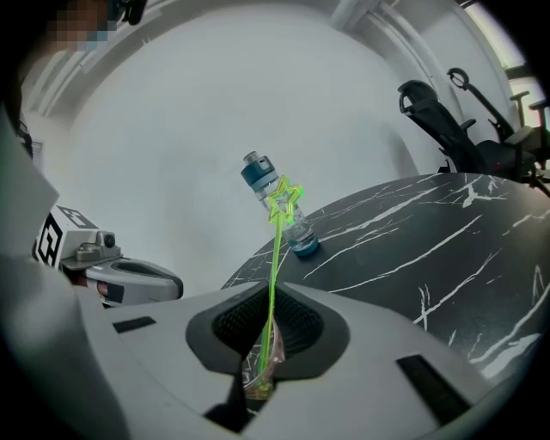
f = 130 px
The surface at x=381, y=201 has a depth from the camera of 28.3 centimeters.
The surface at x=187, y=143 has a depth from the camera of 50.7 centimeters.
The surface at x=238, y=232 has a depth from the camera of 59.9 centimeters.
The surface at x=253, y=171 has a depth from the camera of 24.9 centimeters.
The surface at x=247, y=227 has a depth from the camera of 60.2 centimeters.
The surface at x=170, y=258 has a depth from the camera of 55.8 centimeters.
The surface at x=177, y=156 sits 50.7 centimeters from the camera.
